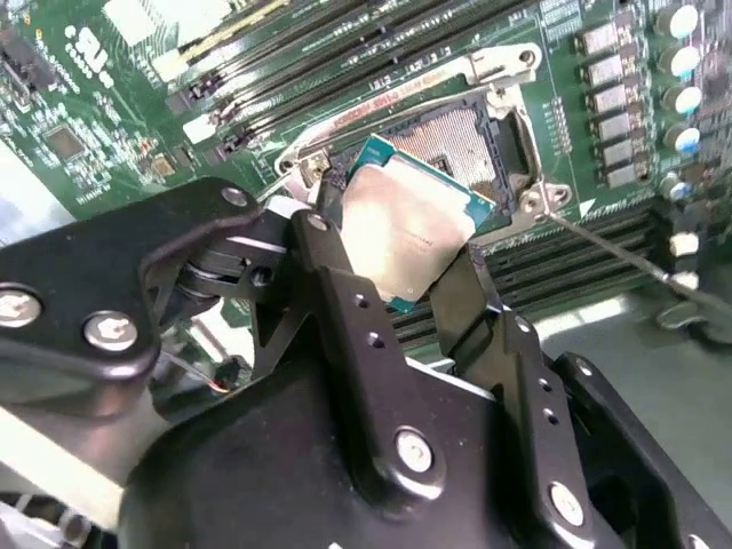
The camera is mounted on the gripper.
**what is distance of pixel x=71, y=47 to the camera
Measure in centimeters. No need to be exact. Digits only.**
15

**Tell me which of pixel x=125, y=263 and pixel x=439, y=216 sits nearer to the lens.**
pixel x=125, y=263

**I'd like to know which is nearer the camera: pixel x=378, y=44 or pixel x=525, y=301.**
pixel x=378, y=44

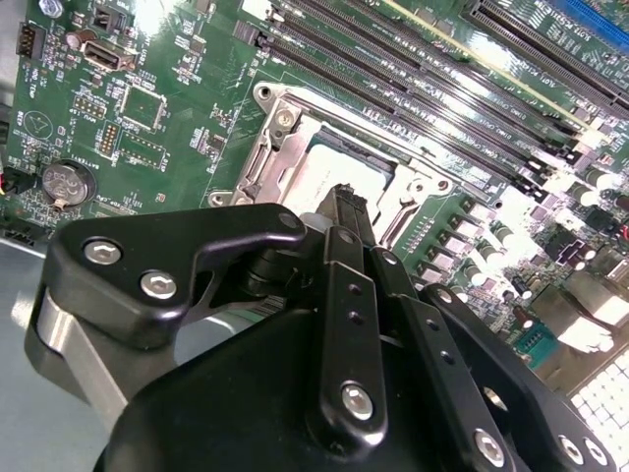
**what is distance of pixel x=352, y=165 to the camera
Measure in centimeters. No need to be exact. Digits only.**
18

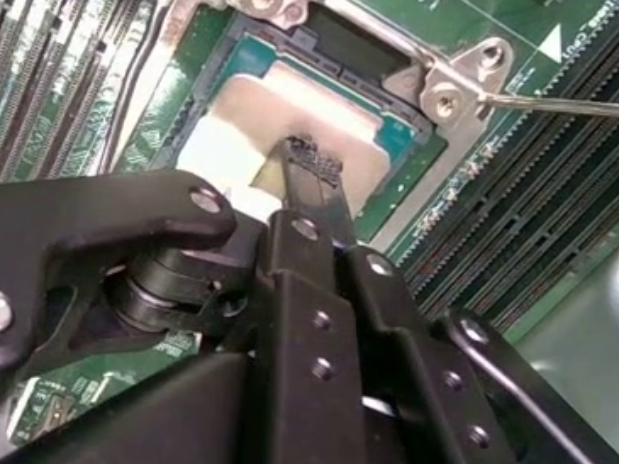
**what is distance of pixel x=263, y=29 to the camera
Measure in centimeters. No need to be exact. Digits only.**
14

